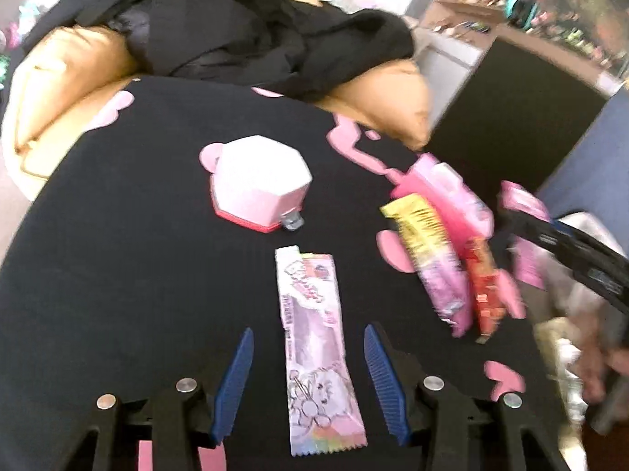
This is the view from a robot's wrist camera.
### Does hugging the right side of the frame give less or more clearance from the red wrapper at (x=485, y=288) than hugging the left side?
less

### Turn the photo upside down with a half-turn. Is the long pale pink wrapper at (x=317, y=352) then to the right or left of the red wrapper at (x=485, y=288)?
right

